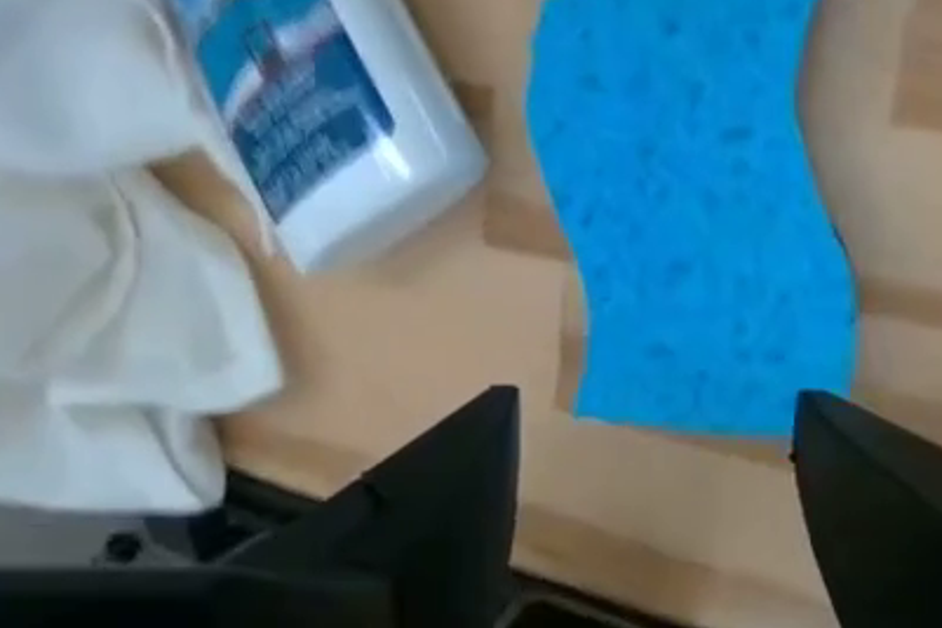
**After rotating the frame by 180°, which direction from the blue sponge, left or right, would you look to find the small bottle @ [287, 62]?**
right

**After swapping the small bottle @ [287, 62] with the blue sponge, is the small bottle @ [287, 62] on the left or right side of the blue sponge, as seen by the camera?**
right

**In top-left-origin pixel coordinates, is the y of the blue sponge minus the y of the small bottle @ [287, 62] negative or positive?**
positive

